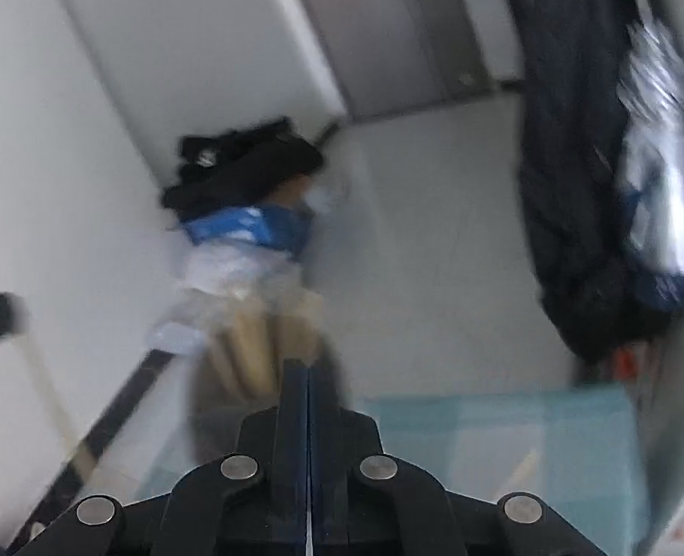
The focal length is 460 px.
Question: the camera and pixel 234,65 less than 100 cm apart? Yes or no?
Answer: no

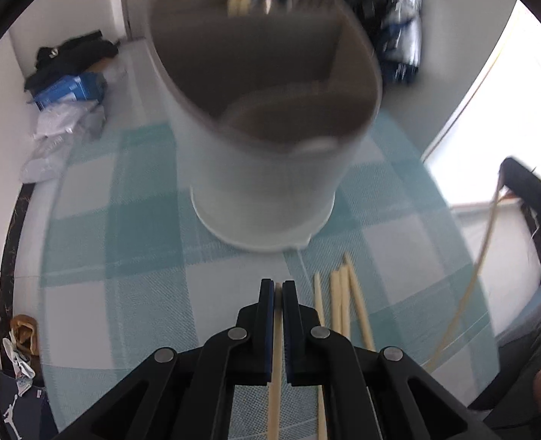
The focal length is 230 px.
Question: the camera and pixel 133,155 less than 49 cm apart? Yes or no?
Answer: yes

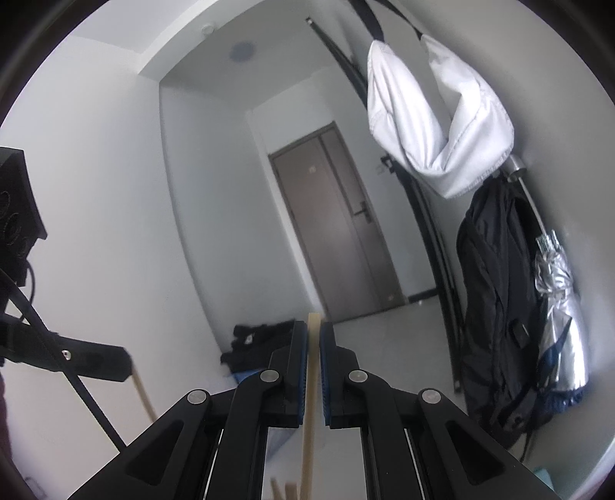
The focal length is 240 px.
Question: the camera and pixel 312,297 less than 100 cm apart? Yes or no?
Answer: no

